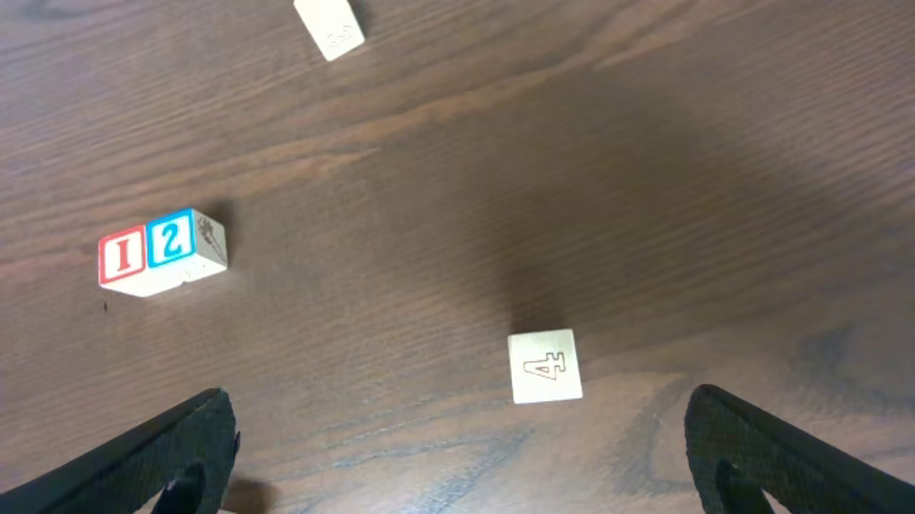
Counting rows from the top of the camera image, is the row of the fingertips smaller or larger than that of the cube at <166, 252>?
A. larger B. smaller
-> A.
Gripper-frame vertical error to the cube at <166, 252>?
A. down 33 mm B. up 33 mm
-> A.
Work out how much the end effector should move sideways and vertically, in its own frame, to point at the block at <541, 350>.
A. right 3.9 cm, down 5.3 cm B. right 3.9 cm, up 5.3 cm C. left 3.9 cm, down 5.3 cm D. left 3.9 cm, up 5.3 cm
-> A.
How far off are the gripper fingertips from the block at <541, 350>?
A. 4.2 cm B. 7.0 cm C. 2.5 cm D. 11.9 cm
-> D.
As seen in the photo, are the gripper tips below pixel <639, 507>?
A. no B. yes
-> A.
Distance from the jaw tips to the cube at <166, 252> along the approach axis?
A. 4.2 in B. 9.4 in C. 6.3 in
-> C.
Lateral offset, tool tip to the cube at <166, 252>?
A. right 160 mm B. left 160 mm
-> B.
